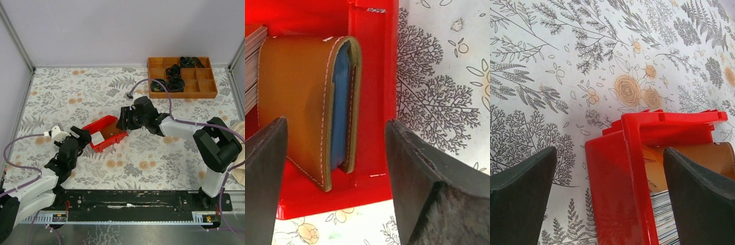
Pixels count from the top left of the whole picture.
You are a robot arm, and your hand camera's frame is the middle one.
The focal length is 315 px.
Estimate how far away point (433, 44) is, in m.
0.189
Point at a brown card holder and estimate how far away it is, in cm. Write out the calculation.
Pixel: (309, 104)
Endpoints: (304, 173), (311, 37)
Apparent size = sqrt((311 - 304)^2 + (173 - 37)^2) = 136 px
True size ≈ 7.4 cm
Depth = focal length * true size / apparent size = 315 * 7.4 / 136 = 17.1 cm
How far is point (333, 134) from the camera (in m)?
0.157
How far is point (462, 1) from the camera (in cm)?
17.9
